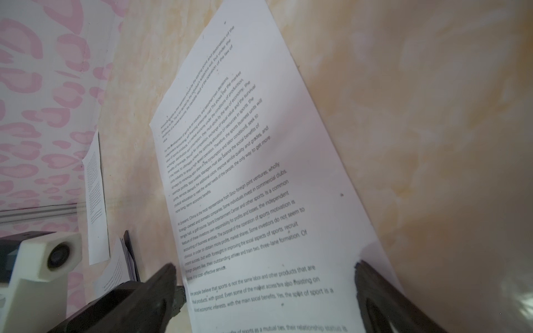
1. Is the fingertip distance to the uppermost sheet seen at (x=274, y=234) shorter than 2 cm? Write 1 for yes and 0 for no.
0
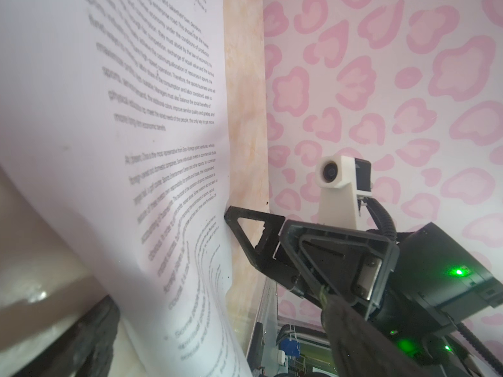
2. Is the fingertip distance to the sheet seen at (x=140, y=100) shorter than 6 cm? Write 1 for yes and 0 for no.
0
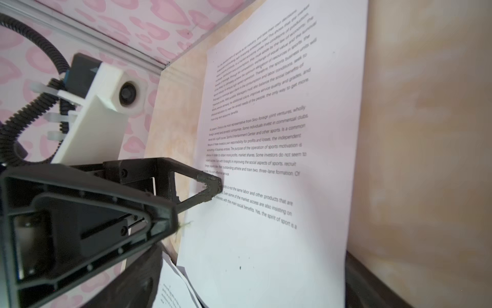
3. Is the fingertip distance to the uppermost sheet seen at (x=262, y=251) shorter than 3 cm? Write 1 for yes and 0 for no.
0
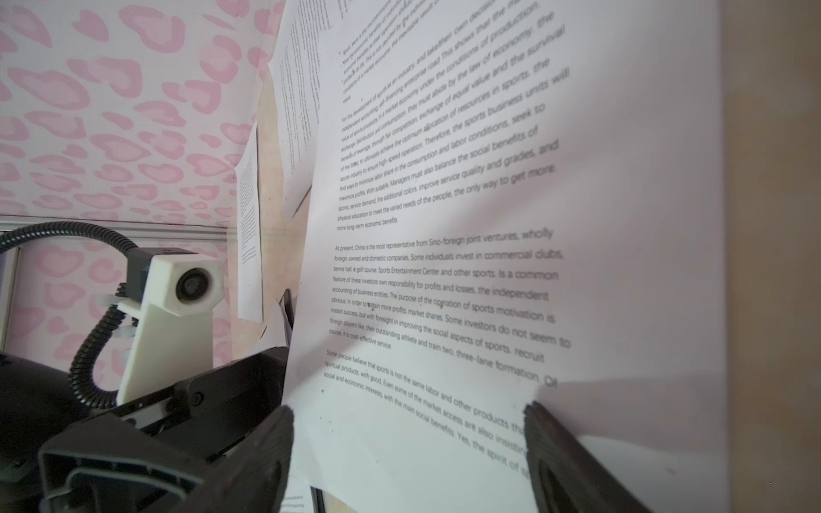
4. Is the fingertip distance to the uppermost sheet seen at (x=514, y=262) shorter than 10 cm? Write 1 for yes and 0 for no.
1
